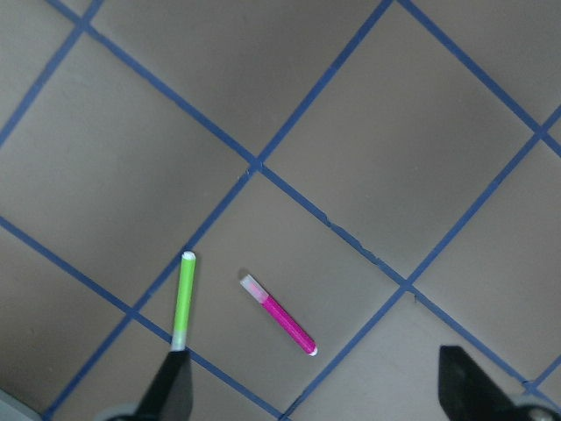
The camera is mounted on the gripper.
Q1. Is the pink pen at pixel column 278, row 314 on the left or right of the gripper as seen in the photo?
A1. left

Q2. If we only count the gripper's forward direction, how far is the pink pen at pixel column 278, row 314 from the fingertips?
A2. 32.9 cm

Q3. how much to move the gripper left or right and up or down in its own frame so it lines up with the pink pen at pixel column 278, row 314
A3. left by 1.8 cm; down by 10.6 cm

